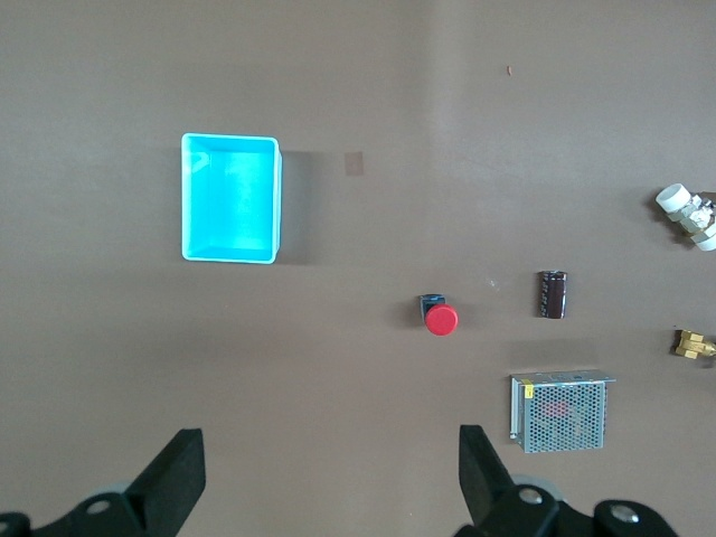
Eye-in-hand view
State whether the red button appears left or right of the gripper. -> right
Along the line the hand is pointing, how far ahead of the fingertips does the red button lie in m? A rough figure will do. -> 0.35
